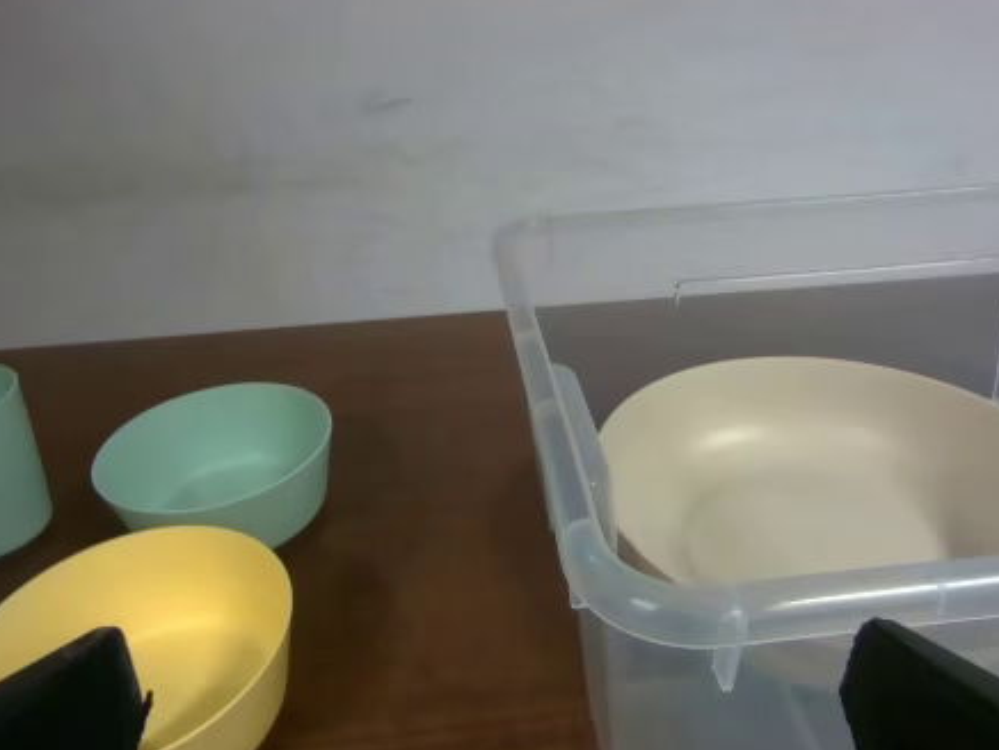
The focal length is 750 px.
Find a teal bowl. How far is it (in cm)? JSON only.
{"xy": [216, 460], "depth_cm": 42.4}
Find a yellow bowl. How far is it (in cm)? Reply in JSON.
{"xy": [186, 584], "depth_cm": 31.7}
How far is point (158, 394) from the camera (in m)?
0.53
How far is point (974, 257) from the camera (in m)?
0.40
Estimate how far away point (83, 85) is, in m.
0.53
